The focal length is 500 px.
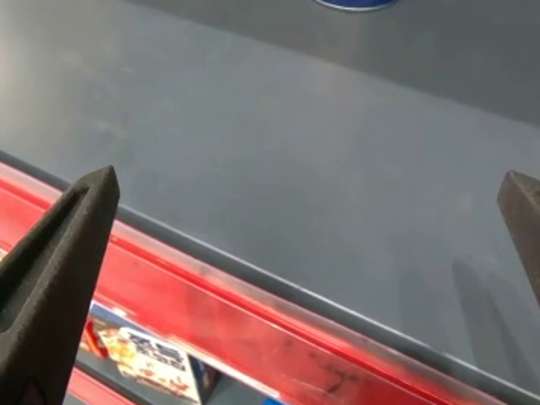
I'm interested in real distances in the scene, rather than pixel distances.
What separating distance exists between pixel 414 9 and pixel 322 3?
6.1cm

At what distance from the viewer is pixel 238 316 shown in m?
0.203

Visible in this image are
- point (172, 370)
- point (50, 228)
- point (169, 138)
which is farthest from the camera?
point (172, 370)

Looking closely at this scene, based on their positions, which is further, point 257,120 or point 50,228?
point 257,120

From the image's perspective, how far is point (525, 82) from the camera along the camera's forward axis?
0.917ft

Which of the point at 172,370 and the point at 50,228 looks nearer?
the point at 50,228

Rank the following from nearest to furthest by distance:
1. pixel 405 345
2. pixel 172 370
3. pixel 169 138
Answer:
pixel 405 345
pixel 169 138
pixel 172 370

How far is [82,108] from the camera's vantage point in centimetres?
26.5

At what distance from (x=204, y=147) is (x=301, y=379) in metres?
0.120

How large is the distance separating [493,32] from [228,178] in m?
0.199

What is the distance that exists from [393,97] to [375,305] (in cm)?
12.7

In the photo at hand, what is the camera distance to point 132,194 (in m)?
0.231

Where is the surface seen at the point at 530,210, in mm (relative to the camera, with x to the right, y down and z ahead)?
(58, 2, 109)

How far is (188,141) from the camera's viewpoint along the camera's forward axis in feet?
0.829

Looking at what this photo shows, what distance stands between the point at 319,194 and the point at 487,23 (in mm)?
179

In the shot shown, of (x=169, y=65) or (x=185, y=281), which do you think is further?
(x=169, y=65)

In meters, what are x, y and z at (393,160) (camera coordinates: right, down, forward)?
(0.062, -0.021, 0.247)

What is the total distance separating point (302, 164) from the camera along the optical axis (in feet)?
0.806

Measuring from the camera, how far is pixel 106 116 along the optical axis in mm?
262

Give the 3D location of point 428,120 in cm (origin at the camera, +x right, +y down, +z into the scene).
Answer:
(8.4, -4.4, 26.3)

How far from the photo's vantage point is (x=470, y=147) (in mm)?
251

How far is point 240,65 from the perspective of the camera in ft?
0.957

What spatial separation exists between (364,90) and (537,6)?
14.9 cm
